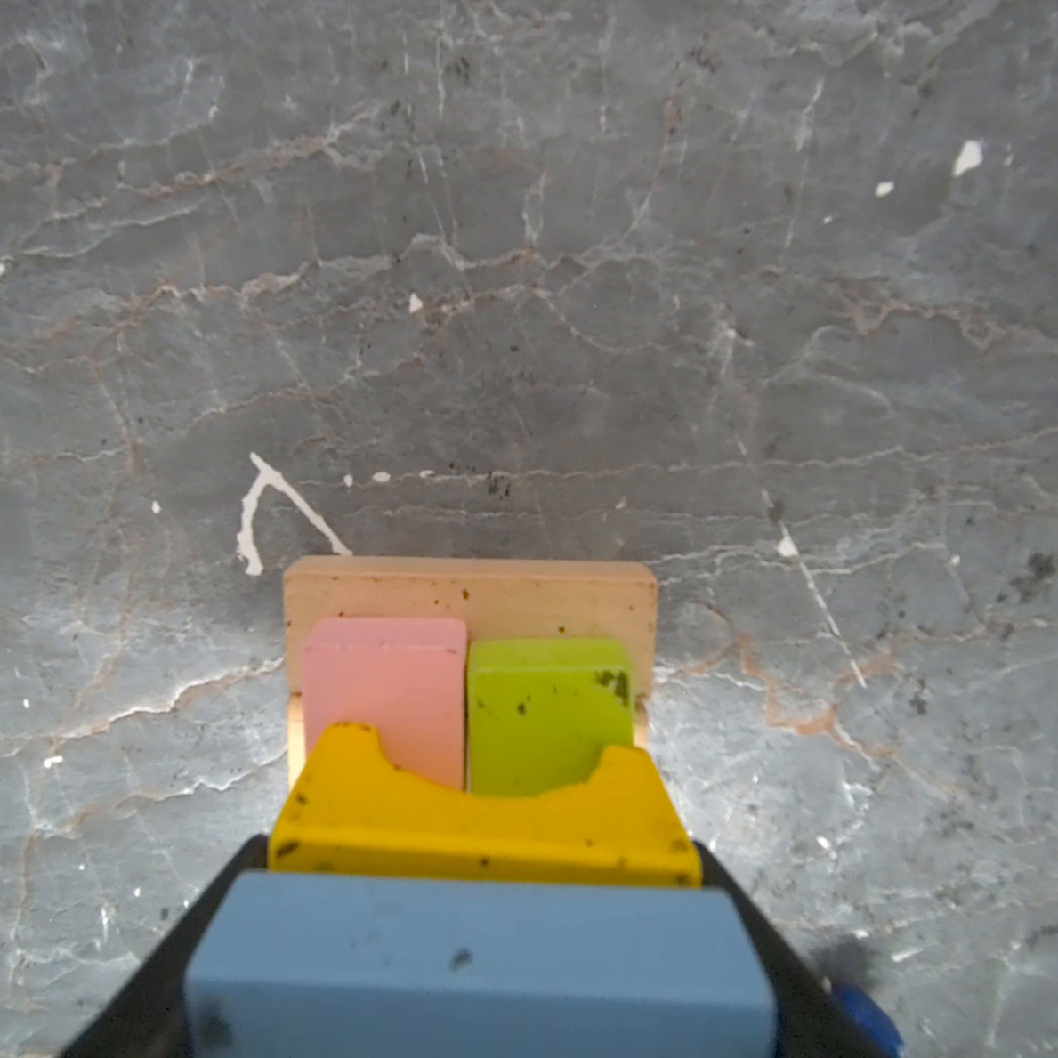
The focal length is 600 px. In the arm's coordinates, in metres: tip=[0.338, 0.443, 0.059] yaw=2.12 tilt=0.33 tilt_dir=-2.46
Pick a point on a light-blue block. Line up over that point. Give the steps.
Light-blue block: at (371, 966)
Where the gripper would land: (479, 812)
Offset right in the image ≈ -0.009 m
Offset up in the image ≈ 0.012 m, after correcting for the viewing angle (in raw pixels, the point is below the landing spot)
Image right, in the arm's axes = (cos(yaw), sin(yaw)) = (cos(2.12), sin(2.12)) = (-0.522, 0.853)
Image up, in the arm's axes = (-sin(yaw), cos(yaw)) = (-0.853, -0.522)
Move = offset right · image right + offset up · image up = -0.009 · (-0.522, 0.853) + 0.012 · (-0.853, -0.522) = (-0.006, -0.014) m
New position = tip + move = (0.338, 0.443) + (-0.006, -0.014) = (0.332, 0.429) m
Length of the move = √((-0.006)² + (-0.014)²) = 0.015 m
Lined up before the move (within 0.02 m)? 0.015 < 0.02, so yes
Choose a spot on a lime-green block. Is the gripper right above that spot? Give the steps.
Lime-green block: at (549, 689)
Where the gripper would land: (479, 812)
Offset right in the image ≈ 0.012 m
Offset up in the image ≈ 0.022 m
Image right, in the arm's axes = (cos(yaw), sin(yaw)) = (cos(2.12), sin(2.12)) = (-0.522, 0.853)
Image up, in the arm's axes = (-sin(yaw), cos(yaw)) = (-0.853, -0.522)
Move = offset right · image right + offset up · image up = 0.012 · (-0.522, 0.853) + 0.022 · (-0.853, -0.522) = (-0.025, -0.001) m
New position = tip + move = (0.338, 0.443) + (-0.025, -0.001) = (0.313, 0.442) m
Length of the move = √((-0.025)² + (-0.001)²) = 0.025 m
Lined up (within 0.02 m)? 0.025 ≥ 0.02, so no
